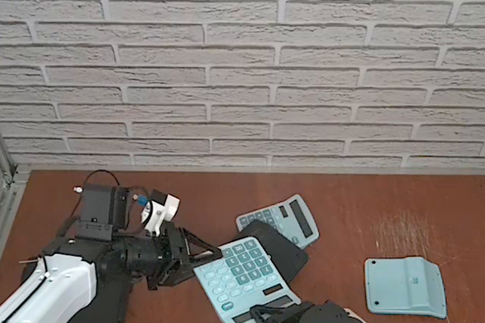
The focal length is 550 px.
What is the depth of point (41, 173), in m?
1.24
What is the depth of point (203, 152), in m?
1.24
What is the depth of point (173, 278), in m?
0.79
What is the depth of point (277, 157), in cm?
124.0
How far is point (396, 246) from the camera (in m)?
1.11
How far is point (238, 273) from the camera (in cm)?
83.1
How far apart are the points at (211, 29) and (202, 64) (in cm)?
8.0
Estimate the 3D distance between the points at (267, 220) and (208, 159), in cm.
22.9
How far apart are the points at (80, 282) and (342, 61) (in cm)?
69.6
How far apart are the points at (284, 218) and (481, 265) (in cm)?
40.0
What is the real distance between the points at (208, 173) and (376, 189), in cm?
37.5
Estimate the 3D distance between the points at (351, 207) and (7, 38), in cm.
75.6
